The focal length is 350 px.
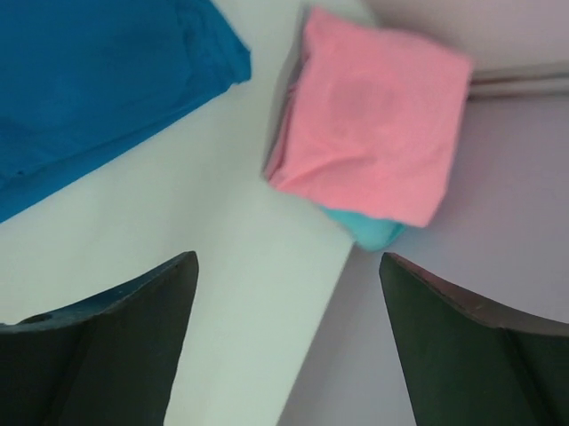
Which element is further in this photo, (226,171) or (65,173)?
(226,171)

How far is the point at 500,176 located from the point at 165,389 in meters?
0.451

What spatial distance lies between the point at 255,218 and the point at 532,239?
0.307m

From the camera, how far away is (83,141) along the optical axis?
0.880 ft

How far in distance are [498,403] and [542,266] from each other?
370mm

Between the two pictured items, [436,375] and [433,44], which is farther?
[433,44]

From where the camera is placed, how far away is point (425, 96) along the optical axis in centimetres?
38.4

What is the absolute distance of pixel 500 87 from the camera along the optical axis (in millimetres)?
426

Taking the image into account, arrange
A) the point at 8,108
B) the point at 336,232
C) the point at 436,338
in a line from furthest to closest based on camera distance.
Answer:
the point at 336,232
the point at 8,108
the point at 436,338

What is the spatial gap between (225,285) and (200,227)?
0.245ft

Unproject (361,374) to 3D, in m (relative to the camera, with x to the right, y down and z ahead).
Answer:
(0.099, 0.216, 0.468)

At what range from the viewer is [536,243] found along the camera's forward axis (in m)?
0.376

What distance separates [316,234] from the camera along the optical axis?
450mm

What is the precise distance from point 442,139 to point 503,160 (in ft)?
0.336

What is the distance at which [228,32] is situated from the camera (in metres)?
0.317

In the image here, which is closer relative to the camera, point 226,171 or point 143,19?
point 143,19

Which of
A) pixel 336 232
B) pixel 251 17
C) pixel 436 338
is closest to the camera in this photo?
pixel 436 338

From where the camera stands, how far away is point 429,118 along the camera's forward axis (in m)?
0.386

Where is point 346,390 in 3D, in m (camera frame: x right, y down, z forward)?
(0.080, 0.241, 0.476)

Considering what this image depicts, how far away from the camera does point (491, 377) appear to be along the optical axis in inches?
2.92

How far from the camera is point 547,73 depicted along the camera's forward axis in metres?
0.374

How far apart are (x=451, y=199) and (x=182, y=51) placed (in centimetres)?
37.2

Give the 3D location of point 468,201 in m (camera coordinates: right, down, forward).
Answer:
(0.233, -0.019, 0.447)
